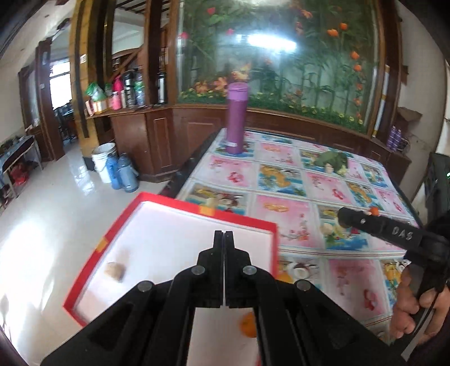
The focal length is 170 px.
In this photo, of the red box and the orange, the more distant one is the red box.
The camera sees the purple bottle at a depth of 47.7 centimetres.
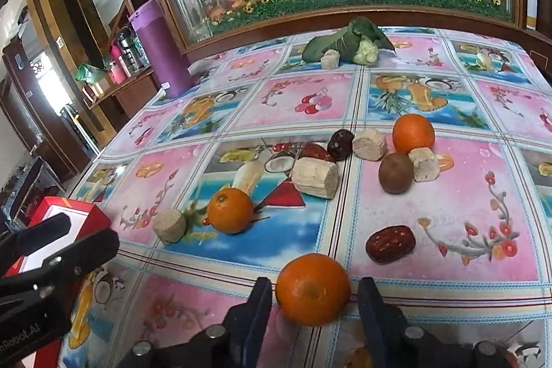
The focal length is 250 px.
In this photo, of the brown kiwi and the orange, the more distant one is the brown kiwi.
